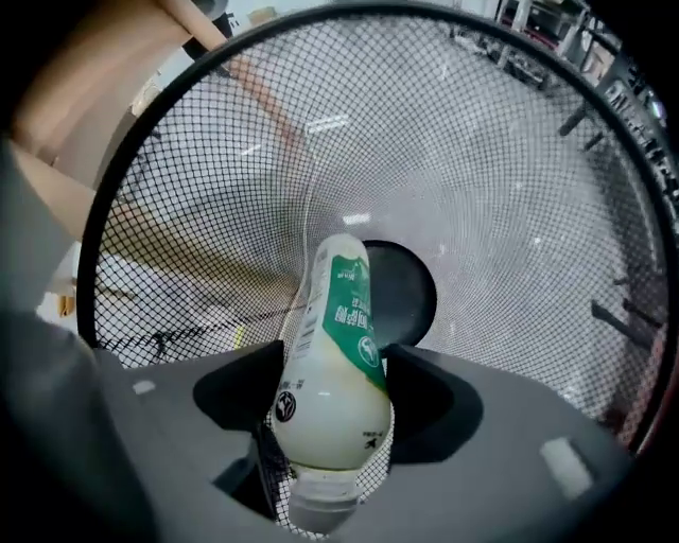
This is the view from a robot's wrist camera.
Please tell me the depth of the spot at (423, 129) as seen from the camera. Answer in m. Just the number. 0.29
Report the depth value at the spot at (386, 121). Answer in m. Just the number. 0.30
How far is the spot at (386, 121) from the spot at (423, 129) (m)? Just the number. 0.09
